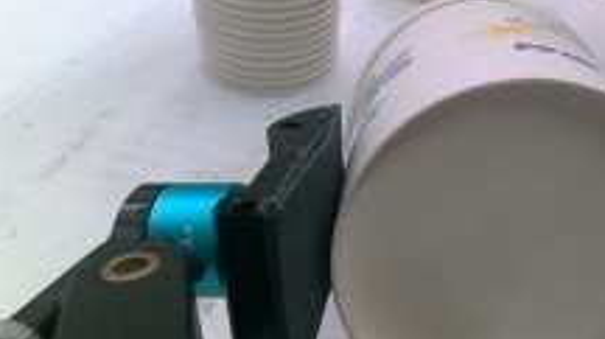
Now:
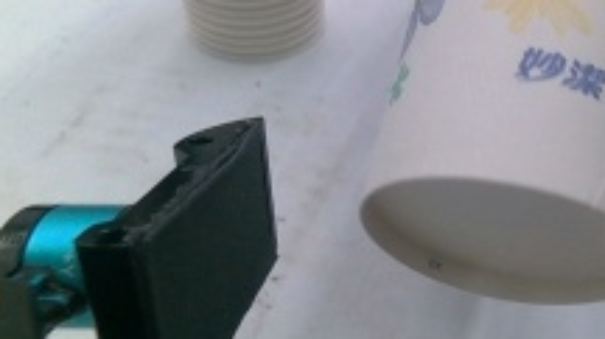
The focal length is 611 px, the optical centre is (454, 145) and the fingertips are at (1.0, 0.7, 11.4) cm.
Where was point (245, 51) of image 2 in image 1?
[257, 83]
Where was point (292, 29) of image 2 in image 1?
[307, 63]
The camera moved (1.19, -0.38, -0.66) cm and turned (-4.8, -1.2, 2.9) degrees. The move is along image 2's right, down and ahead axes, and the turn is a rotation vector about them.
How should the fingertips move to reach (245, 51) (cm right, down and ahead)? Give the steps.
In image 1: (257, 83)
Lens distortion: small
Without the rotation = (257, 83) rotated by (4.8, 1.2, -2.9) degrees = (265, 41)
Disparity in x = 265 − 245 = 20 px
Pixels from centre = 265 − 454 = -189 px
Depth = (focal length × move right − pixels from centre × move ahead) / disparity = (611 × 1.19 − (-189) × (-0.66)) / 20 = (727.09 − 124.74) / 20 = 602.35 / 20 = 30.1 cm
Right of the camera = (x − centre x) × depth / focal length = (245 − 454) × 30.1 / 611 = -10.3 cm
Down from the camera = (y − centre y) × depth / focal length = (51 − 145) × 30.1 / 611 = -4.6 cm
Offset = (right, down, depth) − fingertips = (-10.3, -4.6, 30.1) − (1.0, 0.7, 11.4) = (-11.3, -5.3, 18.7) cm
Between the fingers? no
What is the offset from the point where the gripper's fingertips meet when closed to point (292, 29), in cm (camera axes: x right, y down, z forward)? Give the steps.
In image 1: (307, 63)
Lens distortion: small
Without the rotation = (307, 63) rotated by (4.8, 1.2, -2.9) degrees = (313, 18)
Disparity in x = 313 − 292 = 21 px
Pixels from centre = 313 − 454 = -141 px
Depth = (focal length × move right − pixels from centre × move ahead) / disparity = (611 × 1.19 − (-141) × (-0.66)) / 21 = (727.09 − 93.06) / 21 = 634.03 / 21 = 30.2 cm
Right of the camera = (x − centre x) × depth / focal length = (292 − 454) × 30.2 / 611 = -8.0 cm
Down from the camera = (y − centre y) × depth / focal length = (29 − 145) × 30.2 / 611 = -5.7 cm
Offset = (right, down, depth) − fingertips = (-8.0, -5.7, 30.2) − (1.0, 0.7, 11.4) = (-9.0, -6.4, 18.8) cm
Between the fingers? no
